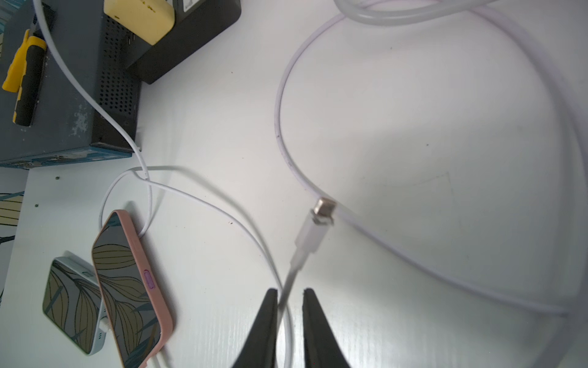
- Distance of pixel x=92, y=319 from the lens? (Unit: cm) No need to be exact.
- About 24 centimetres.
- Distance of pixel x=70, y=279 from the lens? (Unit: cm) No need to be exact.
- About 27 centimetres.
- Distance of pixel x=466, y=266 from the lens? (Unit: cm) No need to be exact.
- About 11 centimetres.
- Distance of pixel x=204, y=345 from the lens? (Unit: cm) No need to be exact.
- About 18 centimetres.
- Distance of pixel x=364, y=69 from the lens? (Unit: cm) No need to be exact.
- About 15 centimetres.
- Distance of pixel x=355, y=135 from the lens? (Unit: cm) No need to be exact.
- About 15 centimetres.
